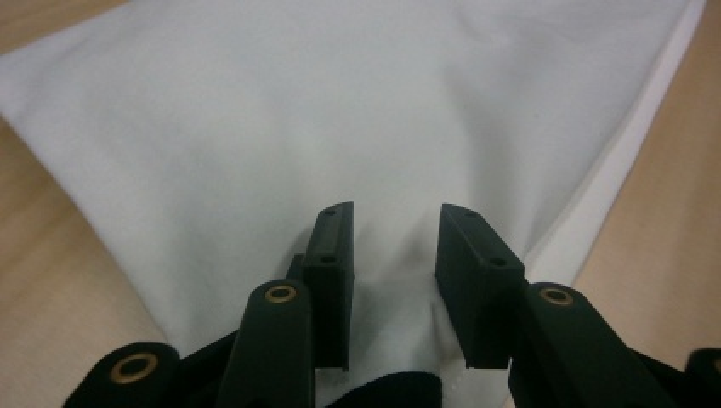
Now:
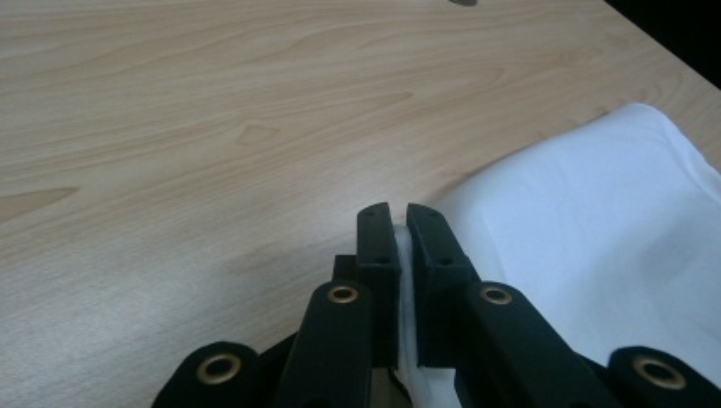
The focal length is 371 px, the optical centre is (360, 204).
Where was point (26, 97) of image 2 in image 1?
out of view
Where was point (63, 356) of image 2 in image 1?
out of view
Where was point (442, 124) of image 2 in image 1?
out of view
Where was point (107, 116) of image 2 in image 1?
out of view
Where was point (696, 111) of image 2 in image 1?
out of view
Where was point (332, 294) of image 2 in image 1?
on the gripper
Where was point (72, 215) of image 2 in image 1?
out of view
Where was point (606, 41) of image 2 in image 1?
out of view
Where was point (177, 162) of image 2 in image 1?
out of view
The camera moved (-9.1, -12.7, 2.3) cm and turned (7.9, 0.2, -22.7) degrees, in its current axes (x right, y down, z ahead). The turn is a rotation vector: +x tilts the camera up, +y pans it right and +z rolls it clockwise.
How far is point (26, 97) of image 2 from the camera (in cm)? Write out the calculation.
Match in image 1: out of view, so can't triangulate
Estimated depth ≈ 15.0 cm
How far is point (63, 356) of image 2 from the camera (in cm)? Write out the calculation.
Match in image 1: out of view, so can't triangulate
Estimated depth ≈ 10.7 cm
